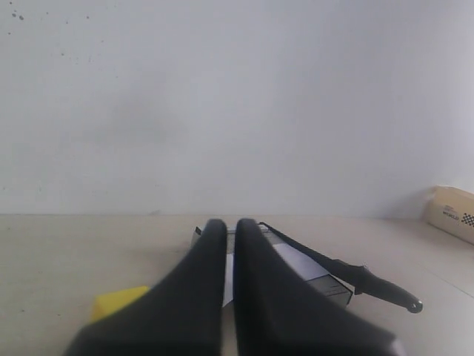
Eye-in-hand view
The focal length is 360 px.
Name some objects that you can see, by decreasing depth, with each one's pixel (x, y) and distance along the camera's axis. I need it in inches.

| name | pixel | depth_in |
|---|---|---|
| cardboard box | [451, 209] | 50.0 |
| cardboard box | [315, 276] | 23.7 |
| black knife | [364, 280] | 22.8 |
| yellow block | [104, 305] | 14.6 |

